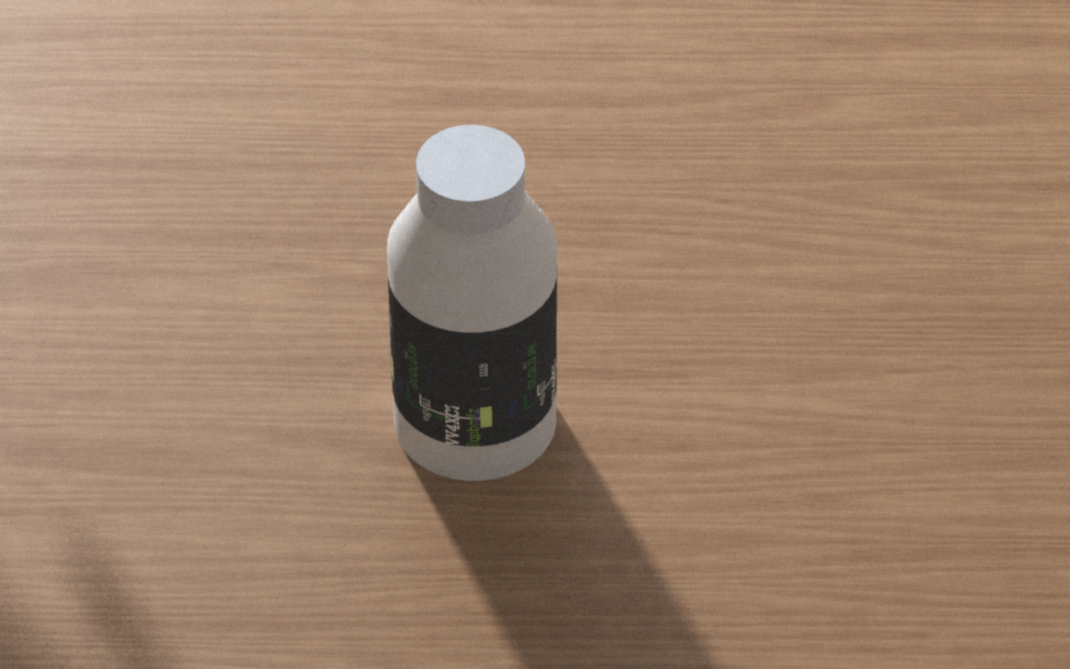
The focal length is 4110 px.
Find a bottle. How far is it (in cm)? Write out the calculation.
Location: (472, 310)
Edges: (389, 302), (556, 302)
Size in the image = 556 - 389 = 167 px
Physical size ≈ 4.7 cm
Distance from the camera = focal length * physical size / size in the image = 4110 * 4.7 / 167 = 115.7 cm
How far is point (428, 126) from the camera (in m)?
1.296
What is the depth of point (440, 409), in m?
1.175
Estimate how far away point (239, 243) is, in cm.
126.1
